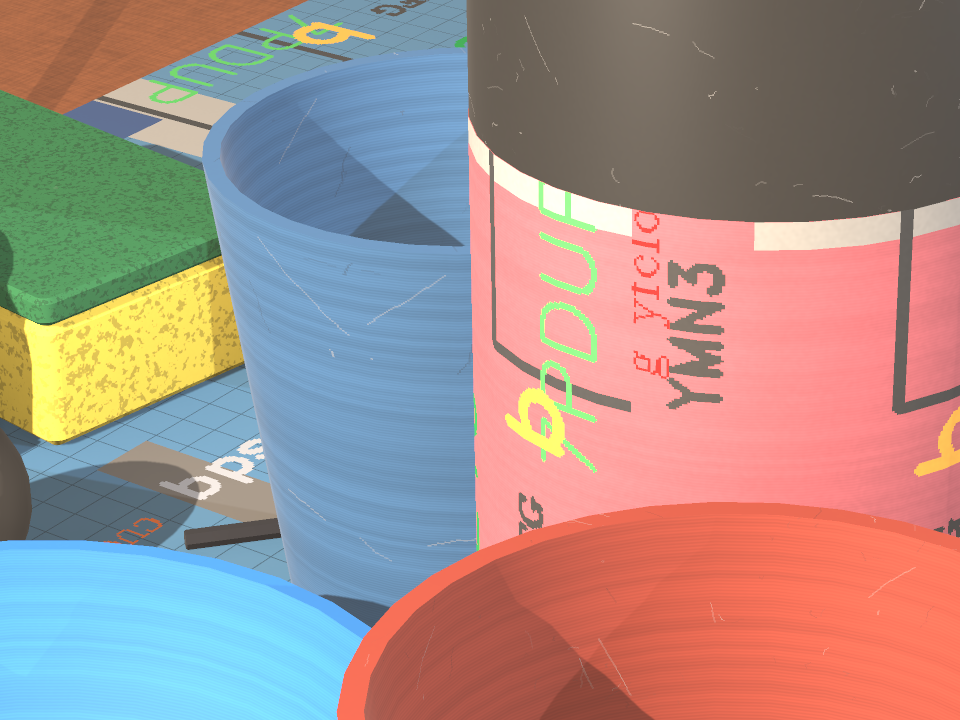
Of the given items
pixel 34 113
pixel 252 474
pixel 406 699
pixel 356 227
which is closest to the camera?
pixel 406 699

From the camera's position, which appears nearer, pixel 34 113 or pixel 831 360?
pixel 831 360

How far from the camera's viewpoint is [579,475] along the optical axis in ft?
1.319

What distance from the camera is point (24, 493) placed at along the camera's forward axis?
1.912 feet

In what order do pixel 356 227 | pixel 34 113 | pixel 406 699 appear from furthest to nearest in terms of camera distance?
pixel 34 113 → pixel 356 227 → pixel 406 699

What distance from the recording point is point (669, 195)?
37.8cm

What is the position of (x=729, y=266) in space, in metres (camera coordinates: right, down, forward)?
(0.030, -0.011, 0.380)

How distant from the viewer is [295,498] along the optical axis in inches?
21.23

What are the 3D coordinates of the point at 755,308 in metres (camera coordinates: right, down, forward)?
(0.033, -0.006, 0.382)

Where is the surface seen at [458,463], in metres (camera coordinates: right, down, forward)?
(-0.004, 0.017, 0.515)

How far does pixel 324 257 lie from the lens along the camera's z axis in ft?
1.641

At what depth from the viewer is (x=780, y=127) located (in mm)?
371

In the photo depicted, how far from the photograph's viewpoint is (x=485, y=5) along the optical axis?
391 mm

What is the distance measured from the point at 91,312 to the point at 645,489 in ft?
0.877

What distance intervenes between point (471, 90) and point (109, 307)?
25.5 cm

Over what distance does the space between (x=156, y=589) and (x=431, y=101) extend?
0.114 m

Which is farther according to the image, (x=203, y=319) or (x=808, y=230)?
(x=203, y=319)

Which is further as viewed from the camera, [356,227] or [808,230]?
[356,227]

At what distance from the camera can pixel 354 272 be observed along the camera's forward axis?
49.9 centimetres

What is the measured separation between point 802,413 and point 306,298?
138 millimetres

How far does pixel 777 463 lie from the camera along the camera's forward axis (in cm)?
39.1

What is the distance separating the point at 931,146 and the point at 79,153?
0.354 m

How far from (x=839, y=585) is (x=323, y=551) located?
0.553ft
